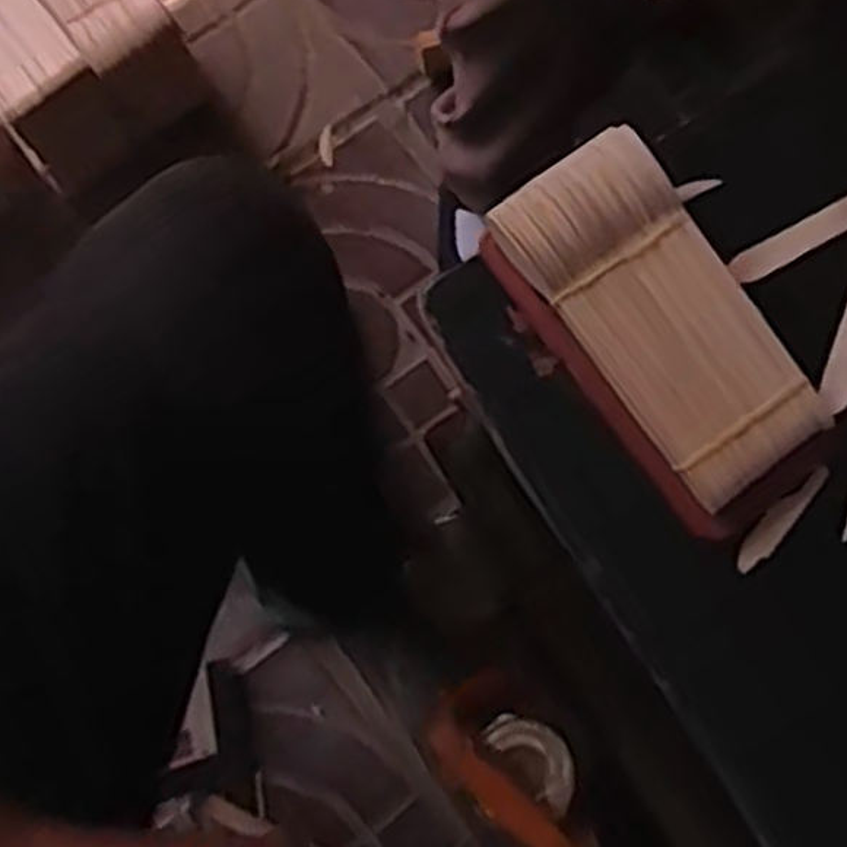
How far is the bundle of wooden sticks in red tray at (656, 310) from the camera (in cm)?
49.9
